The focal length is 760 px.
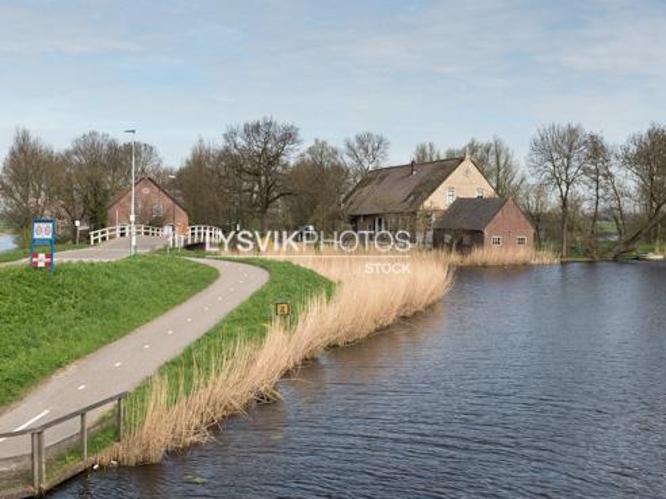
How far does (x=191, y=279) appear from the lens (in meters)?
29.7

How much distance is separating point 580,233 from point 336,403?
6056cm

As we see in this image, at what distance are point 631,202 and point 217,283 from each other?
5609 centimetres

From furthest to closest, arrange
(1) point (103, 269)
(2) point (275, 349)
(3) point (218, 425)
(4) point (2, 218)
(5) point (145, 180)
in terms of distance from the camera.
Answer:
(5) point (145, 180) → (4) point (2, 218) → (1) point (103, 269) → (2) point (275, 349) → (3) point (218, 425)

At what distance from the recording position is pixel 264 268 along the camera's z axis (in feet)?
116

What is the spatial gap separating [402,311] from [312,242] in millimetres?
17541

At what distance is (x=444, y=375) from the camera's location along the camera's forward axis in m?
20.1

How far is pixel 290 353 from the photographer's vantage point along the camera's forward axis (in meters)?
19.5

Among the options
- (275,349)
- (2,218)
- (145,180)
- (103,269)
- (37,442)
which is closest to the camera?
(37,442)

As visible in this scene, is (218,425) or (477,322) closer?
(218,425)

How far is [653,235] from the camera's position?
254 ft

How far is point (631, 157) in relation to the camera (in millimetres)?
70959

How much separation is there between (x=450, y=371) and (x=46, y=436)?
11390 millimetres

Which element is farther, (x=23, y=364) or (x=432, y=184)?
(x=432, y=184)

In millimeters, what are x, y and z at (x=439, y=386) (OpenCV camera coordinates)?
(2629, 3386, 18872)

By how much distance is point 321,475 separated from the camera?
12703mm

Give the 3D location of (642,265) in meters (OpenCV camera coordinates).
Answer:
(24.94, 1.31, 61.80)

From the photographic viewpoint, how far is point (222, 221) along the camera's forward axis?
73.8 metres

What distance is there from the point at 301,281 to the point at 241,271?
449 cm

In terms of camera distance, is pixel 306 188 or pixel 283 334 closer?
pixel 283 334

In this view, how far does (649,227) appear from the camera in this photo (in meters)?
71.3

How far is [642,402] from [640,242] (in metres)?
64.3

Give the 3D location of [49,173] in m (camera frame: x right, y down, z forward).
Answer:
(-20.88, -5.58, 55.61)
